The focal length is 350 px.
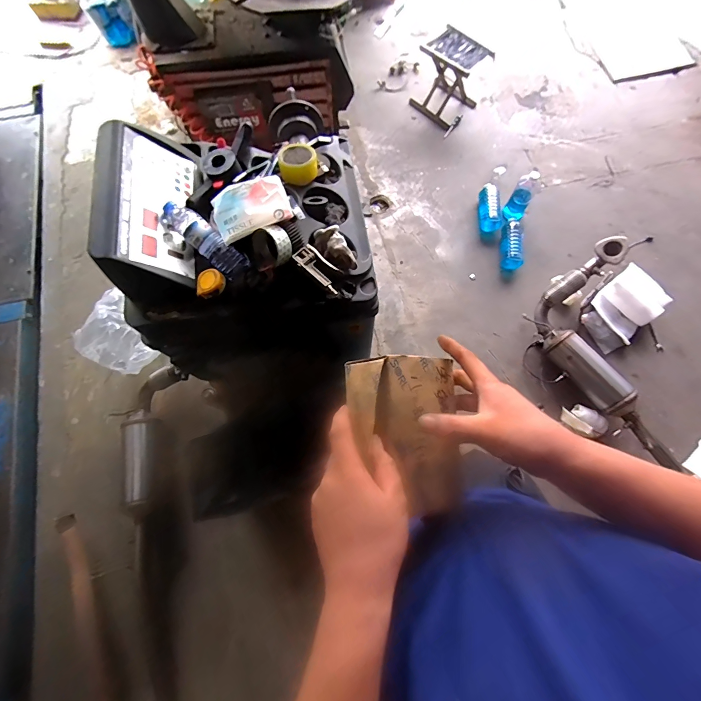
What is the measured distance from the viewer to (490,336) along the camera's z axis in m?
1.502

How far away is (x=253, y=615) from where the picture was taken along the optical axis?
1326 millimetres

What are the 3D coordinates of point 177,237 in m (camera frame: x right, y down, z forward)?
(-0.377, -0.246, 0.770)

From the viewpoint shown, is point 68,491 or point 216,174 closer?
point 216,174

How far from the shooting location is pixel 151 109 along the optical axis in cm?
205.1

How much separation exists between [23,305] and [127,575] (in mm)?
1322

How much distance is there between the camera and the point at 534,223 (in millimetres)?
1644

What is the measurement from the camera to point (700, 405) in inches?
54.63

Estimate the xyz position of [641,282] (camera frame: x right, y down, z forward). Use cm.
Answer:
(115.9, -27.2, 140.7)

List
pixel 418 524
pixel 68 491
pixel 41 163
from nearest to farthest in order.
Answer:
pixel 418 524 < pixel 68 491 < pixel 41 163

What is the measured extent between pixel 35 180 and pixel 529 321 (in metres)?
2.620

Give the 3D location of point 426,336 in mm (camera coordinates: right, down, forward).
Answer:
(321, -60, 1499)

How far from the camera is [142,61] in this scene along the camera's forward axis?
4.966 ft

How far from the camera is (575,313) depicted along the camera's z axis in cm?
148.7

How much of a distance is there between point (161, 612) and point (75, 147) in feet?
7.735

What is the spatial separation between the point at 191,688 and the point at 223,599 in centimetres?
25.7

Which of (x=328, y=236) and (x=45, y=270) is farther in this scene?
(x=45, y=270)

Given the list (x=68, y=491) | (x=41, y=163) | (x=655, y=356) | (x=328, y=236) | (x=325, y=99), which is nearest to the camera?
(x=328, y=236)

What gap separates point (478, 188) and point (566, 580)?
6.065 ft

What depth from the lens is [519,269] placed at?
1.594 metres

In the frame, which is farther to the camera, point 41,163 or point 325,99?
point 41,163

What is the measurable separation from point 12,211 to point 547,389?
272.6 centimetres

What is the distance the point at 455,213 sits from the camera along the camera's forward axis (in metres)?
1.697
